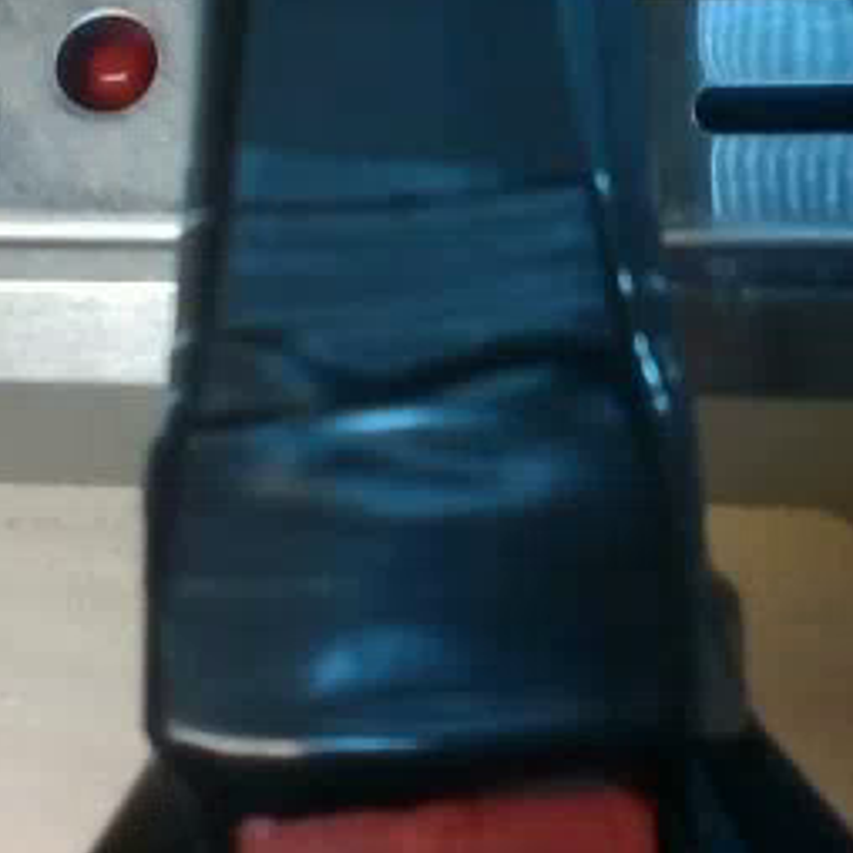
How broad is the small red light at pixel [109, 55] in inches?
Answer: 0.4
